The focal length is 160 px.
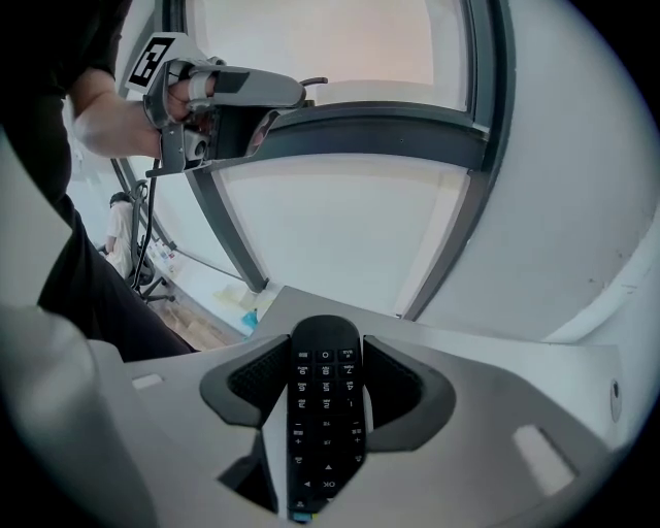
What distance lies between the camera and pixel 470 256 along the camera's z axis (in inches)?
10.34

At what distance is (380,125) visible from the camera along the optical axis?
23.6 cm

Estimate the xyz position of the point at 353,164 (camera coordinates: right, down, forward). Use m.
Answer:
(0.065, -0.250, 0.362)

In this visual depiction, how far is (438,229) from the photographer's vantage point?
1.295 feet

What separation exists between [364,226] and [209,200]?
2.028ft

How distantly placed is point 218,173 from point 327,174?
0.47 m

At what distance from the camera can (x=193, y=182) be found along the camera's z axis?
45.2 cm

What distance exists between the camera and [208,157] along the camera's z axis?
0.443 feet

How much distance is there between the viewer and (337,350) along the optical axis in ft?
0.34

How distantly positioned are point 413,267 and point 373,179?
33.5 cm

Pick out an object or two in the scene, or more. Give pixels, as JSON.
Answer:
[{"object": "black remote control", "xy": [326, 413]}]

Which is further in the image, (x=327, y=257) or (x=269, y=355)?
(x=327, y=257)

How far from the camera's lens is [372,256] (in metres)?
0.55

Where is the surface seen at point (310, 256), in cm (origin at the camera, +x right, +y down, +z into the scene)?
(-7.5, -2.2, 67.2)

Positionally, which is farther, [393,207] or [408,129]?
[393,207]

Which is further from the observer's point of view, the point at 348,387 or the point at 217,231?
the point at 217,231

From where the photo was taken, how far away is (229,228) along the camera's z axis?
64.8cm

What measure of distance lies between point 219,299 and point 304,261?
714mm
